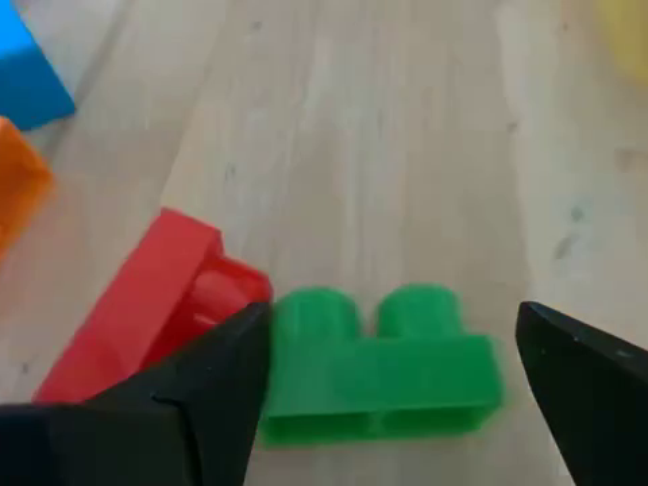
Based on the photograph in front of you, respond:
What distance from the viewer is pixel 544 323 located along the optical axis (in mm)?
90

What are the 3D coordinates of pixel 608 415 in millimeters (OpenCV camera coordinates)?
(49, 30, 71)

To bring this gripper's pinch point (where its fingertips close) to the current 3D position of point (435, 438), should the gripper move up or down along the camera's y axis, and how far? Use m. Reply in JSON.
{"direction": "down", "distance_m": 0.040}

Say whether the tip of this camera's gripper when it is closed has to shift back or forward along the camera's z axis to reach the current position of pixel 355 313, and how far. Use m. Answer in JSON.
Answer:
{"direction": "forward", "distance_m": 0.020}

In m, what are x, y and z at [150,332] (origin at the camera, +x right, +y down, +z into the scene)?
(-0.043, 0.022, 0.112)

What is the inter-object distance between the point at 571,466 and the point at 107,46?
0.238 metres

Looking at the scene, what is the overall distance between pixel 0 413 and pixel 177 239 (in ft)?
0.292

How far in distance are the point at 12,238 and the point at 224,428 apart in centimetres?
12.7

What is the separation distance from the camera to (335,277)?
0.508ft

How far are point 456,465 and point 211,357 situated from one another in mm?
90

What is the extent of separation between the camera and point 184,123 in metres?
0.188

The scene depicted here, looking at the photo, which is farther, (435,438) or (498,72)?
(498,72)

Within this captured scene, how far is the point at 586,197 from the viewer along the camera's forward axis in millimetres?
173

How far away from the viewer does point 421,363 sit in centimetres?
11.0

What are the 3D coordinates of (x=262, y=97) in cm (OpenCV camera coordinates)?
(-2.7, -6.4, 19.7)

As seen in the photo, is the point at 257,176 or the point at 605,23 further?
the point at 605,23

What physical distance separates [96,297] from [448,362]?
0.115m

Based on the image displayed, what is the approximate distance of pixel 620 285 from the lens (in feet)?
0.505

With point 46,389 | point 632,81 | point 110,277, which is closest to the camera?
point 46,389

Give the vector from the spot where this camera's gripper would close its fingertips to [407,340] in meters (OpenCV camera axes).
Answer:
(0.003, 0.006, 0.005)

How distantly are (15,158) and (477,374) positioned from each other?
16.2cm

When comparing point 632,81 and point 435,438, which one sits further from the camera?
point 632,81

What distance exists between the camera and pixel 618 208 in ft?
0.560

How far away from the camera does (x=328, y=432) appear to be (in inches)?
4.84

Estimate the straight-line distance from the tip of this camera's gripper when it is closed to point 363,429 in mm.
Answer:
35

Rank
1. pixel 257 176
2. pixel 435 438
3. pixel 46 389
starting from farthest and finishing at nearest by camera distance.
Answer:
pixel 257 176 > pixel 435 438 > pixel 46 389

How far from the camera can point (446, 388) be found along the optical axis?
10.7 cm
